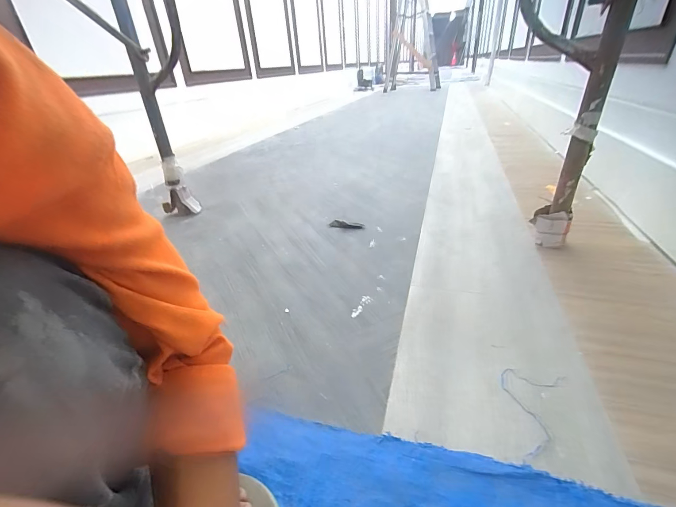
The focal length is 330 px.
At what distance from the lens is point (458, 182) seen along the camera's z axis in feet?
4.54

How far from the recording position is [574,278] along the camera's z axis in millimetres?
748

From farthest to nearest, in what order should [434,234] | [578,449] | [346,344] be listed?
[434,234] > [346,344] > [578,449]

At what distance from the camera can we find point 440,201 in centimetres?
121.3

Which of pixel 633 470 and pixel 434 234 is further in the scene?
pixel 434 234

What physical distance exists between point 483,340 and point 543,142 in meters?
1.70

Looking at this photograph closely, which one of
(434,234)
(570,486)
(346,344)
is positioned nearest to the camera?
(570,486)

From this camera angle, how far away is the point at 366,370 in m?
0.56

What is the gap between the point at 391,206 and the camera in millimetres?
1169

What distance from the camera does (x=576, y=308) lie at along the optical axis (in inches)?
25.97

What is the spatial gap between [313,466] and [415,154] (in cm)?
163.7

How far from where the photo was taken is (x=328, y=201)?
4.020 feet

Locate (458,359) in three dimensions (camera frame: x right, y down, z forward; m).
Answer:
(0.211, 0.186, 0.571)

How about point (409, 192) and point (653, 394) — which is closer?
point (653, 394)

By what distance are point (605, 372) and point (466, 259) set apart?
0.38 metres

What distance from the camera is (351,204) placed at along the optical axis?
3.914 feet

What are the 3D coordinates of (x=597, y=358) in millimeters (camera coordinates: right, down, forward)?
(439, 177, 551)

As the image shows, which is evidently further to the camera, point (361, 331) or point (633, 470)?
point (361, 331)

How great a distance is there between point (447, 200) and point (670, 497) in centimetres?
96.3

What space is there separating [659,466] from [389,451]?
1.101 ft

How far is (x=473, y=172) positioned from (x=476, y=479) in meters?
1.33

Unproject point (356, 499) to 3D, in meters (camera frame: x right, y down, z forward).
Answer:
(0.022, 0.297, 0.393)

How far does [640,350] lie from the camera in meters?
0.56
